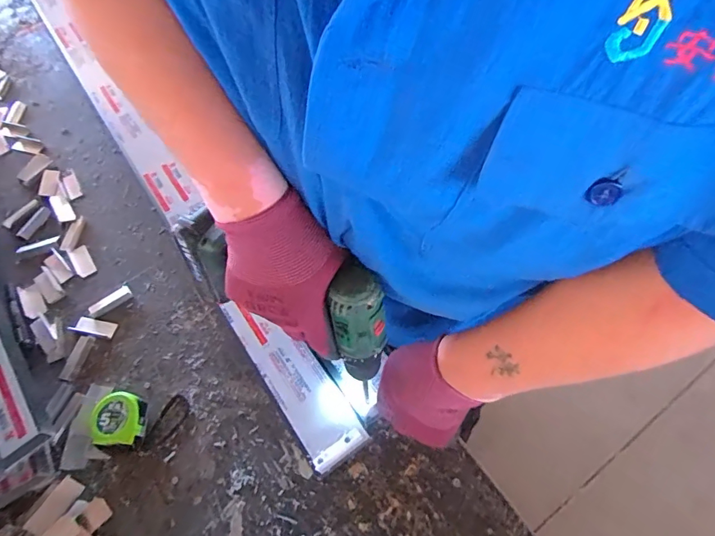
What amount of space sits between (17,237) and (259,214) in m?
0.662

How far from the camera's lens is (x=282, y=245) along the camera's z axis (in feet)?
1.165

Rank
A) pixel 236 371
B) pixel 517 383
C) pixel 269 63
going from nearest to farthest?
pixel 269 63 < pixel 517 383 < pixel 236 371

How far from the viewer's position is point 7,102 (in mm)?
973

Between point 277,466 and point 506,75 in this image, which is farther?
point 277,466

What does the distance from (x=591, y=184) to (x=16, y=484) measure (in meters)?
0.665

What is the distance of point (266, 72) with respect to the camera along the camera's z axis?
26.3 centimetres

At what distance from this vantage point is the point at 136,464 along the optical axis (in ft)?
1.877

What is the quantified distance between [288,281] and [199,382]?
13.28 inches

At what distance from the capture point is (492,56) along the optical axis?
166 millimetres

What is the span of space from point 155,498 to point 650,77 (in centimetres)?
63.8

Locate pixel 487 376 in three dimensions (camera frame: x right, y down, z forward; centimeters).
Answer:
(11.5, 9.6, 38.9)

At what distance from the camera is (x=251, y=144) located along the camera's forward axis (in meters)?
0.343

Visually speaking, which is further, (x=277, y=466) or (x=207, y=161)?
(x=277, y=466)

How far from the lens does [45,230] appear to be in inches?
30.43

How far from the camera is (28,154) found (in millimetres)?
882

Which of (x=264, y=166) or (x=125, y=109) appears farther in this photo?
(x=125, y=109)

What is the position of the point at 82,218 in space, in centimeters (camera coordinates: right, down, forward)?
(-48.6, -8.8, 77.9)

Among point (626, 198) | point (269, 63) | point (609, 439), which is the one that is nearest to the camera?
point (626, 198)

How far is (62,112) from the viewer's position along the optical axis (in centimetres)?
95.2

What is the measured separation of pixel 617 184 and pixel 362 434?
0.427 meters

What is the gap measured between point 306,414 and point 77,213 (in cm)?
57.0

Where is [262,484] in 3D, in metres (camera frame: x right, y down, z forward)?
(-0.119, 0.270, 0.549)
